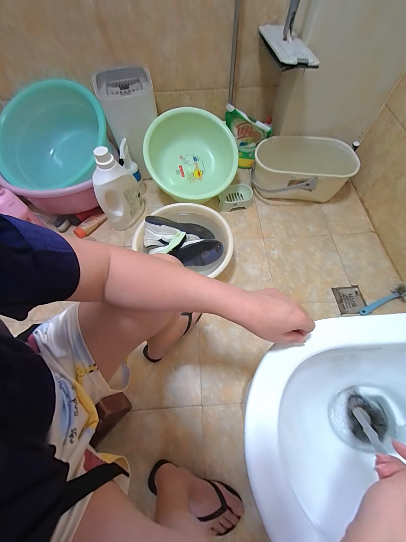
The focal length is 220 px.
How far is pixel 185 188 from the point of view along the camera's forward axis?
1019 mm

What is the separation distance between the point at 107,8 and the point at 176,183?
1.769 ft

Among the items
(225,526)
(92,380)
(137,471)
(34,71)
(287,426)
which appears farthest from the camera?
(34,71)

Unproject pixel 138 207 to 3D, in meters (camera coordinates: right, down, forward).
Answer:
(-0.279, -0.276, 0.936)

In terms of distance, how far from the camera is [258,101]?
3.144 feet

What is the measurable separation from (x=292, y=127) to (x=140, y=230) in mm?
763

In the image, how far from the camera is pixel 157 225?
758mm

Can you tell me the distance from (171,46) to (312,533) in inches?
52.30

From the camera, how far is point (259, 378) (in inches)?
13.46

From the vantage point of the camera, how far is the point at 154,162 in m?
0.94

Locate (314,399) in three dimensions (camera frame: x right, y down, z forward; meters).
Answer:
(0.230, 0.263, 0.443)

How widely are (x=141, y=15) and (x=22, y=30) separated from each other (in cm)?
37.4

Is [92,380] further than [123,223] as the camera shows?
No

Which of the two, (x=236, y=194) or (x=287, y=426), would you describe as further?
(x=236, y=194)

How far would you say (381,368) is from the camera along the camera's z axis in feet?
1.43

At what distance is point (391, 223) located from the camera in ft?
2.61

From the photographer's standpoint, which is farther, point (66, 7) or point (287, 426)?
point (66, 7)

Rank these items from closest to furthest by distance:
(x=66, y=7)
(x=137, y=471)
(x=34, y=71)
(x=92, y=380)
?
(x=92, y=380), (x=137, y=471), (x=66, y=7), (x=34, y=71)

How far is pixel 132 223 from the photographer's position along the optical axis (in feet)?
3.06

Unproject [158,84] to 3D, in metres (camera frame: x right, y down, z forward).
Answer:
(-0.181, -0.769, 0.882)

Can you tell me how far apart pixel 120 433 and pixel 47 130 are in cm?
107.3

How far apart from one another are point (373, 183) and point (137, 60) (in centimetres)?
101.4

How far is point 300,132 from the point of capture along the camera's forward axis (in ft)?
2.93
